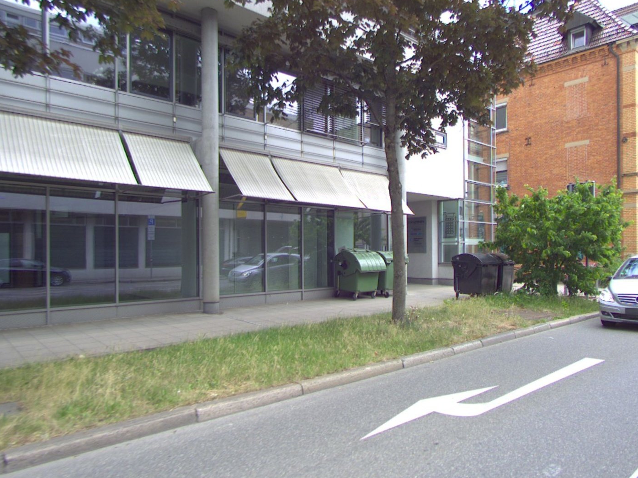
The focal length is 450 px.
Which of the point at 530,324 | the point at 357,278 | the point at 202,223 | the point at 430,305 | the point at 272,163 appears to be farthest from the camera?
the point at 357,278

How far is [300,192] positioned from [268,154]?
1.48 m

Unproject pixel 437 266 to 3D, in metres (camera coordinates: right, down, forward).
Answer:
(5.10, 1.16, 20.09)

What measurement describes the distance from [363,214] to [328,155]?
429 cm

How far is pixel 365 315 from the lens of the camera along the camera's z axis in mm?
9516

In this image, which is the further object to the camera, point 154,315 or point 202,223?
point 202,223

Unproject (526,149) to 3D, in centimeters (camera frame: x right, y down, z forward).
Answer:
(1155, -481, 2628)

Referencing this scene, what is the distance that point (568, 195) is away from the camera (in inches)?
580

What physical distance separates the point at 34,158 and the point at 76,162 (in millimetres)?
687

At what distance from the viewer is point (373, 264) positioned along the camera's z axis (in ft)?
45.4

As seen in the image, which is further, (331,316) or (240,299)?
(240,299)

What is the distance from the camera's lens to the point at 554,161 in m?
25.2

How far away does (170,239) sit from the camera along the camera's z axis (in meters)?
12.3

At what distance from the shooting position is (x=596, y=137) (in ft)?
78.0

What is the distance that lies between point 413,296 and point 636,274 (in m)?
6.00

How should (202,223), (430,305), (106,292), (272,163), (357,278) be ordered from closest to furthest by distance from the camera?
1. (202,223)
2. (430,305)
3. (272,163)
4. (357,278)
5. (106,292)

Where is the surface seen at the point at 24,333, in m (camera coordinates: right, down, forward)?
(-5.27, 1.63, 7.80)

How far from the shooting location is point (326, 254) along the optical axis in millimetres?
14630

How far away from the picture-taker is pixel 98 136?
9182mm

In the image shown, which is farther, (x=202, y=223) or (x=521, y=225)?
(x=521, y=225)

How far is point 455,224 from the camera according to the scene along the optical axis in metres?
24.0

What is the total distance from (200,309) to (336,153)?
6.51 meters

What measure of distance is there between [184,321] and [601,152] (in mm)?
22860
